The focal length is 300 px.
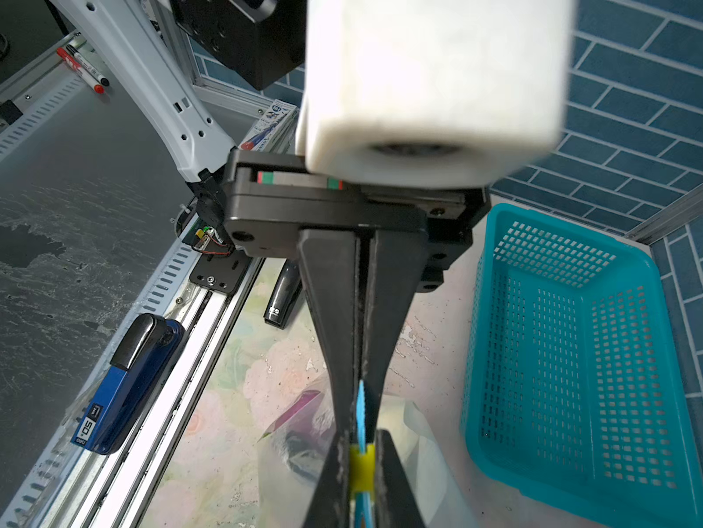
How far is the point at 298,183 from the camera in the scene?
0.340 ft

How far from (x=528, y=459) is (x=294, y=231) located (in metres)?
0.472

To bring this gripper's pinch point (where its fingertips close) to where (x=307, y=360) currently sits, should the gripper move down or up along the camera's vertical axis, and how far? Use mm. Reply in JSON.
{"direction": "down", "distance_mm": 77}

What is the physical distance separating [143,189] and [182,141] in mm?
273

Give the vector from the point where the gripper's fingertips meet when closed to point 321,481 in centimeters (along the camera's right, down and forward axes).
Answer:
(-0.8, -0.4, -2.1)

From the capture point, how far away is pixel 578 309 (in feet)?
1.680

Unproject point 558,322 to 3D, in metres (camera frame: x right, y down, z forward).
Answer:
(0.353, 0.093, 0.497)

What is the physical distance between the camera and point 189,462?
1.170 feet

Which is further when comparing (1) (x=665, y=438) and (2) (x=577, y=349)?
(2) (x=577, y=349)

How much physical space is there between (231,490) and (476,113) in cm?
44.0

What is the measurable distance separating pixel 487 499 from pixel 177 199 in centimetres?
63.2

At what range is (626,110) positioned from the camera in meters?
0.474

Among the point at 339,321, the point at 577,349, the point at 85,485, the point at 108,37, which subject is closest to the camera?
the point at 339,321

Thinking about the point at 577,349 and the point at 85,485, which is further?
the point at 577,349

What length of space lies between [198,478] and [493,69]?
1.493ft

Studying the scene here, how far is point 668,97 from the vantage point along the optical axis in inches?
17.54

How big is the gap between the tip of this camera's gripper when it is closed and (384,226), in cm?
6.8

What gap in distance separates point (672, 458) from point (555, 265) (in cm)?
27.1

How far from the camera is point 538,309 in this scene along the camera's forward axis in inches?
19.81

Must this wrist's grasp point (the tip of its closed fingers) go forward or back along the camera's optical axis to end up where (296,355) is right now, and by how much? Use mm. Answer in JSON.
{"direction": "forward", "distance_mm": 336}

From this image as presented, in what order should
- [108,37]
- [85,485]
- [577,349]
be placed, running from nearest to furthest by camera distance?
[108,37], [85,485], [577,349]

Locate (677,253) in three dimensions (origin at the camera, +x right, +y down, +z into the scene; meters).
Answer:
(0.635, -0.020, 0.567)

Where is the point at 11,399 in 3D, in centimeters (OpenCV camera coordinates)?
(-41.8, 15.5, 36.6)

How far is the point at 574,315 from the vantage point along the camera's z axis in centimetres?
50.7

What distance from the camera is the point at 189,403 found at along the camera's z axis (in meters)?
0.387

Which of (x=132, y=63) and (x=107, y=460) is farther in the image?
(x=107, y=460)

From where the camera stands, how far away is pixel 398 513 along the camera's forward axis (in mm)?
62
